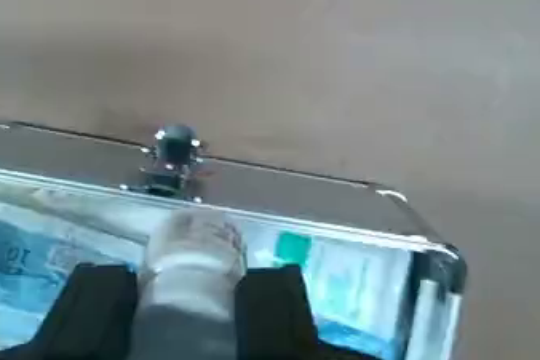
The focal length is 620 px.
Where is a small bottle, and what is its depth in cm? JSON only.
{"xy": [195, 258], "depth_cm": 13.9}
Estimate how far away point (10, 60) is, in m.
0.369
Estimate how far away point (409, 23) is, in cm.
35.4
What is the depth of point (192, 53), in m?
0.362
